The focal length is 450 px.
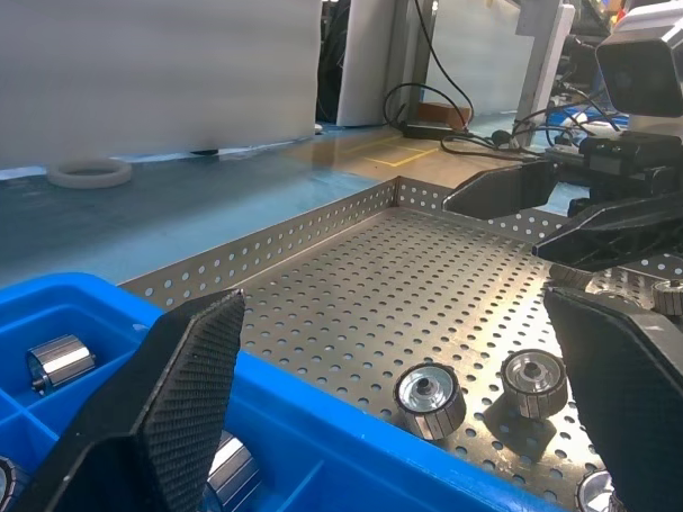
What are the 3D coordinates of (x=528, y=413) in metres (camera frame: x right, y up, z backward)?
(0.106, -0.090, -0.247)

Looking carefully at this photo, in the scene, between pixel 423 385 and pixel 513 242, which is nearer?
pixel 423 385

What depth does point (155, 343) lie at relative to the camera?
7.4cm

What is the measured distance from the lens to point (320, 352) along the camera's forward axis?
292mm

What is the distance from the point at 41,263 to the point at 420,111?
3.172ft

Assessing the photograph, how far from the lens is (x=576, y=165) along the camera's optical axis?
0.24 m

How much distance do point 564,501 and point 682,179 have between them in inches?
6.57

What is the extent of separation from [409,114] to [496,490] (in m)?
1.10

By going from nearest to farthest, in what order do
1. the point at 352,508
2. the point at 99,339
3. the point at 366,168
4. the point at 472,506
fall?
1. the point at 472,506
2. the point at 352,508
3. the point at 99,339
4. the point at 366,168

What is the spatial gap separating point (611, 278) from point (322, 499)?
1.247 ft

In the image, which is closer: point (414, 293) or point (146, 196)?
point (414, 293)

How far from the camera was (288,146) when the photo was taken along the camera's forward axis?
83.8cm

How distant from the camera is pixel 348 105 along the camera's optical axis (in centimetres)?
102.1

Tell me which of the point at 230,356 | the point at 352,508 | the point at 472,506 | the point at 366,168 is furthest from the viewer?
the point at 366,168

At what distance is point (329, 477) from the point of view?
169 mm

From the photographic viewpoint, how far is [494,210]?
0.25 meters

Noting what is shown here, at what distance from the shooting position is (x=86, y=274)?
0.25 meters

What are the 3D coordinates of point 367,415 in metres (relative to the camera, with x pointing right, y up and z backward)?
(0.010, -0.061, -0.167)

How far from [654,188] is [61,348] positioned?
301mm

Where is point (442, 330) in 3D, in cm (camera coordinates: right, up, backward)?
(7.5, -5.5, -32.6)

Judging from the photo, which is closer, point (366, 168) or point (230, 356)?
point (230, 356)

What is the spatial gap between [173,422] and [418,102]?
1175 mm

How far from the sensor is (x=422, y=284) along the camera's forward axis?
0.39 m
